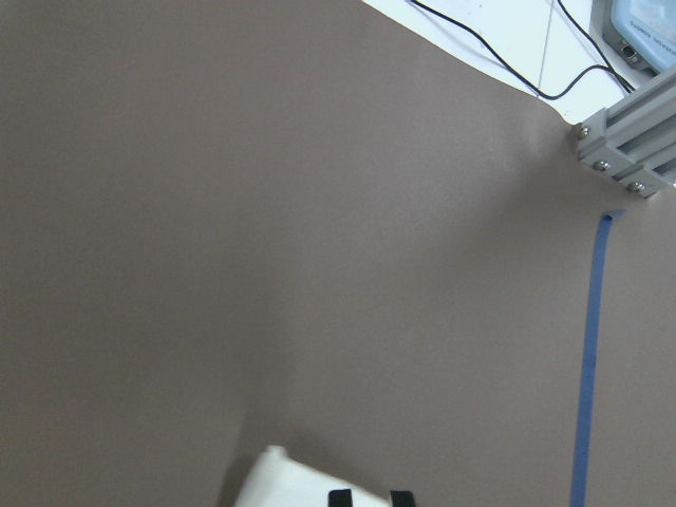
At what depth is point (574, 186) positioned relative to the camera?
334 millimetres

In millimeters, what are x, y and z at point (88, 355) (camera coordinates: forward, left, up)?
(196, 100, -40)

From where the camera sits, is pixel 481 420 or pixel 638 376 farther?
pixel 638 376

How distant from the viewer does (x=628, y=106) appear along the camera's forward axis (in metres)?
0.312

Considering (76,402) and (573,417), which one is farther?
(573,417)

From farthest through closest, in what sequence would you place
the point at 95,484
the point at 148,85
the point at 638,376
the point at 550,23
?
the point at 550,23 → the point at 638,376 → the point at 148,85 → the point at 95,484

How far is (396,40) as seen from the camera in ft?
1.036

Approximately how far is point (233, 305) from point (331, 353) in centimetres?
5.1

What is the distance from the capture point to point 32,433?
0.181m

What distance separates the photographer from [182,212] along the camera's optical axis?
9.00 inches

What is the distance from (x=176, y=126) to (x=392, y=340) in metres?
0.151

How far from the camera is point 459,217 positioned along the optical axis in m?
0.290

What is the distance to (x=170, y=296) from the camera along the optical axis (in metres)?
0.215

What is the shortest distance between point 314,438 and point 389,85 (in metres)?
0.208

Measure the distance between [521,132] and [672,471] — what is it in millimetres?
229

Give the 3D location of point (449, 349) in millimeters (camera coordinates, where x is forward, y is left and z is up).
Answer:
(259, -58, -49)

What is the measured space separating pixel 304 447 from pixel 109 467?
0.078 meters

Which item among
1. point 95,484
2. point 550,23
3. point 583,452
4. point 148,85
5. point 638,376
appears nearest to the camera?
point 95,484

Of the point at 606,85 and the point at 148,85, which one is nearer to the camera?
the point at 148,85

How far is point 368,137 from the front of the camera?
28.3cm

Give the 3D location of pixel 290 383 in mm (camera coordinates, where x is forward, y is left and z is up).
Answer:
(222, 21, -58)

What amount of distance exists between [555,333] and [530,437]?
6.4cm

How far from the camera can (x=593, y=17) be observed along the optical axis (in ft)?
2.000
